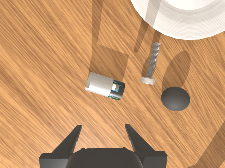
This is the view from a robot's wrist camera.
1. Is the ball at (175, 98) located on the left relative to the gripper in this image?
no
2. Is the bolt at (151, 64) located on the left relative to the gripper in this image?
no
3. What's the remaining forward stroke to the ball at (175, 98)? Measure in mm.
22 millimetres
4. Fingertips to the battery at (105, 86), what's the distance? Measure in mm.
58 millimetres
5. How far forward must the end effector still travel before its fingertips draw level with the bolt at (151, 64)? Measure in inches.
1.8 inches
